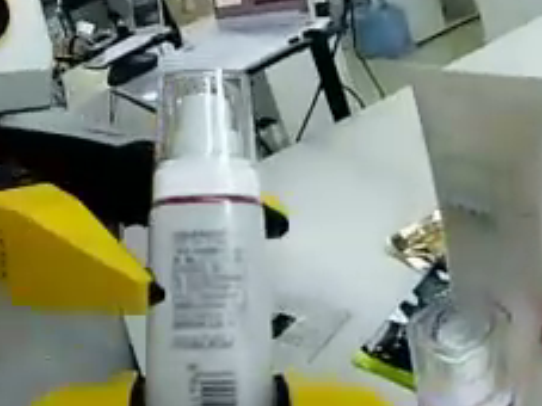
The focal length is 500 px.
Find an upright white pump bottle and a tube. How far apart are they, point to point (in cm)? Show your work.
Upright white pump bottle: pixel (206, 321), depth ≈ 10.5 cm
Tube: pixel (493, 177), depth ≈ 12.7 cm
Offset across the image ≈ 8.6 cm
Depth offset = 12.7 - 10.5 = 2.2 cm
Total distance = √(offset across the image² + depth offset²) = √(8.6² + 2.2²) = 8.9 cm
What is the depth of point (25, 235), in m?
0.12
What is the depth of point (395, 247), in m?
0.37
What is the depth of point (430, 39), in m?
3.49
